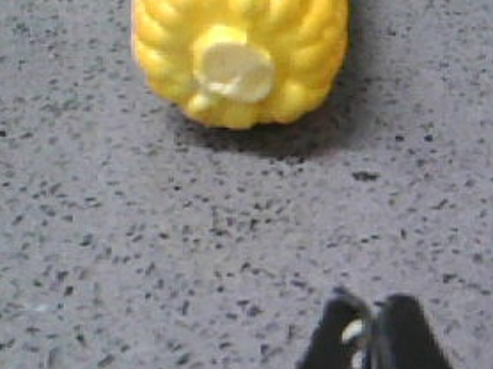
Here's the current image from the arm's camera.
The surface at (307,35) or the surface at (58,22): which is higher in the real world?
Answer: surface at (307,35)
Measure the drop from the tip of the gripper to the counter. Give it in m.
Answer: 0.039
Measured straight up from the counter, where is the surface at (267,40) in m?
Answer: 0.033
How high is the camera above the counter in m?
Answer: 0.135
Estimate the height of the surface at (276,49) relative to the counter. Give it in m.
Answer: 0.031
